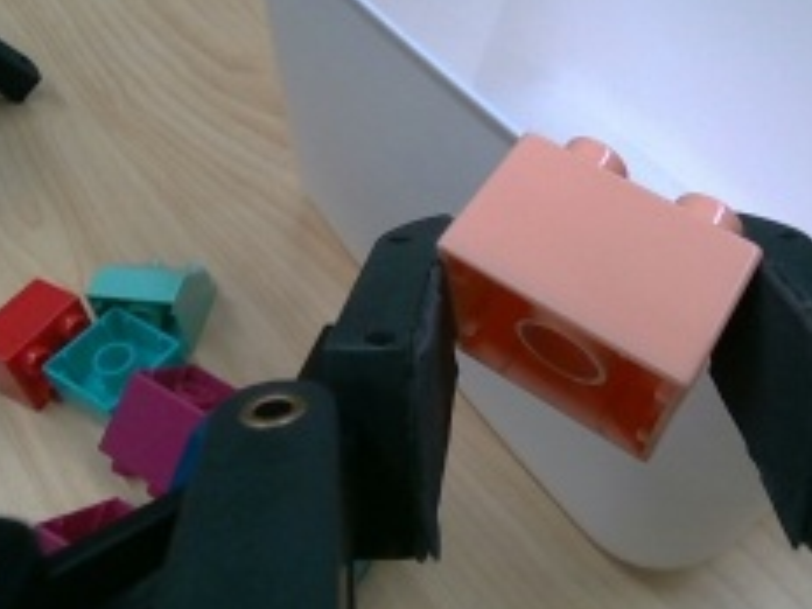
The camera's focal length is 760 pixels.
Edge to edge, the salmon-pink brick at x=600, y=281 spans 0.03 m.
By my estimate, the white bin at x=764, y=99 is 0.33 m from the camera.
The Euclidean distance from the white bin at x=764, y=99 to the salmon-pink brick at x=600, y=281 measures 0.27 m.
